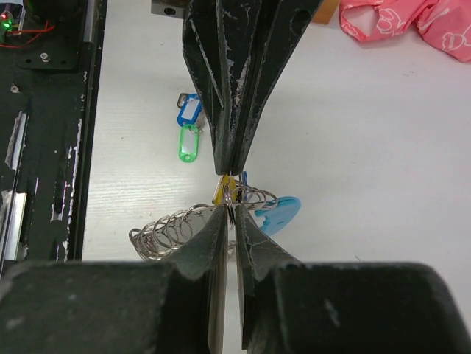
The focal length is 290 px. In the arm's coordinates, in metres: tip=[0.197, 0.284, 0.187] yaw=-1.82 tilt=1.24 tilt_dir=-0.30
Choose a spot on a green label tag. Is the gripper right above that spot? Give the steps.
Green label tag: pixel (189, 141)
Going straight down, the gripper lands at: (231, 210)
Offset right in the image ≈ -0.027 m
Offset up in the image ≈ 0.124 m
Image right, in the arm's axes = (cos(yaw), sin(yaw)) = (cos(-1.82), sin(-1.82)) = (-0.247, -0.969)
Image up, in the arm's axes = (-sin(yaw), cos(yaw)) = (0.969, -0.247)
Move = offset right × image right + offset up × image up = -0.027 × (-0.247, -0.969) + 0.124 × (0.969, -0.247) = (0.127, -0.004) m
New position = tip + move = (0.197, 0.284) + (0.127, -0.004) = (0.324, 0.280) m
Length of the move = √(0.127² + (-0.004)²) = 0.127 m
Lined up (within 0.02 m)? 0.127 ≥ 0.02, so no
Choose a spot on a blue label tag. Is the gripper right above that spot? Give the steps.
Blue label tag: pixel (190, 110)
Going straight down, the gripper lands at: (231, 210)
Offset right in the image ≈ -0.029 m
Offset up in the image ≈ 0.166 m
Image right, in the arm's axes = (cos(yaw), sin(yaw)) = (cos(-1.82), sin(-1.82)) = (-0.247, -0.969)
Image up, in the arm's axes = (-sin(yaw), cos(yaw)) = (0.969, -0.247)
Move = offset right × image right + offset up × image up = -0.029 × (-0.247, -0.969) + 0.166 × (0.969, -0.247) = (0.168, -0.013) m
New position = tip + move = (0.197, 0.284) + (0.168, -0.013) = (0.365, 0.271) m
Length of the move = √(0.168² + (-0.013)²) = 0.169 m
Lined up (within 0.02 m)? 0.169 ≥ 0.02, so no
